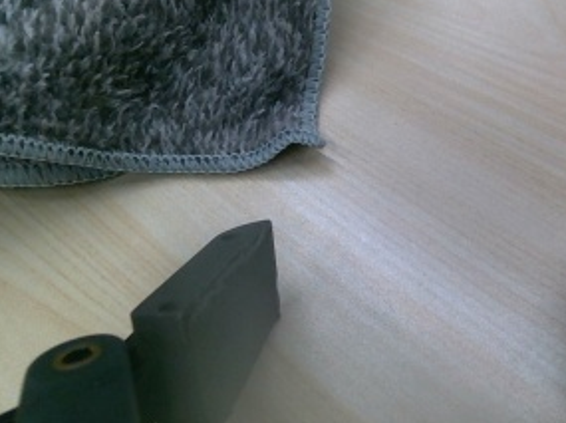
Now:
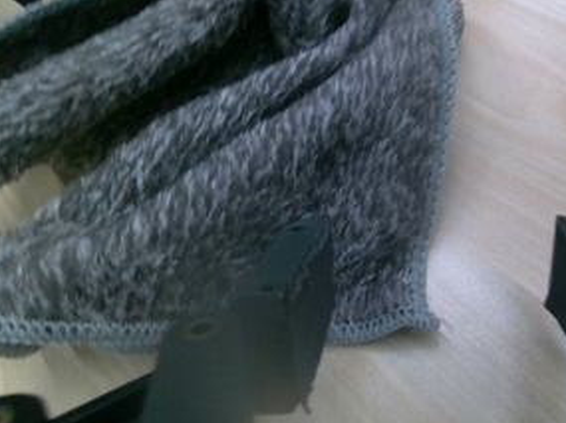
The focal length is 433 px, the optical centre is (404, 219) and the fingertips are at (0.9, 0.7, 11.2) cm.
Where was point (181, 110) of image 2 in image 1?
out of view
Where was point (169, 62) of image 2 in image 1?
out of view
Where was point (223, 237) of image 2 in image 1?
[101, 59]
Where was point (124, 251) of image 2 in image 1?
out of view
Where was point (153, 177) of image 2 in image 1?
out of view
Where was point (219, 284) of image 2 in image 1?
[102, 111]
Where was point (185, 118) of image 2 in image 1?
out of view
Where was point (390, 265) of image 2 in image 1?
[280, 103]
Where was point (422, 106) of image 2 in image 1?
out of view
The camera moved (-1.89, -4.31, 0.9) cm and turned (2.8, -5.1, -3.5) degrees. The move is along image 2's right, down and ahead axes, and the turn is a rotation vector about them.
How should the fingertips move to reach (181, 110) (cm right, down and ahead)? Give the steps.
Match in image 1: out of view, so can't triangulate
Depth ≈ 11.7 cm
Right of the camera = (x - centre x) * depth / focal length = (181 - 404) * 11.7 / 433 = -6.0 cm
Down from the camera = (y - centre y) * depth / focal length = (110 - 219) * 11.7 / 433 = -2.9 cm
From the fingertips = (right, down, depth) - fingertips = (-6.0, -2.9, 11.7) - (0.9, 0.7, 11.2) = (-6.9, -3.6, 0.5) cm
If I closed now, would that point be between the fingertips? no
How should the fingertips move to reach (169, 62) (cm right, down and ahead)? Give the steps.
Match in image 1: out of view, so can't triangulate
Depth ≈ 12.5 cm
Right of the camera = (x - centre x) * depth / focal length = (169 - 404) * 12.5 / 433 = -6.8 cm
Down from the camera = (y - centre y) * depth / focal length = (62 - 219) * 12.5 / 433 = -4.5 cm
From the fingertips = (right, down, depth) - fingertips = (-6.8, -4.5, 12.5) - (0.9, 0.7, 11.2) = (-7.7, -5.2, 1.3) cm
If I closed now, would that point be between the fingertips? no
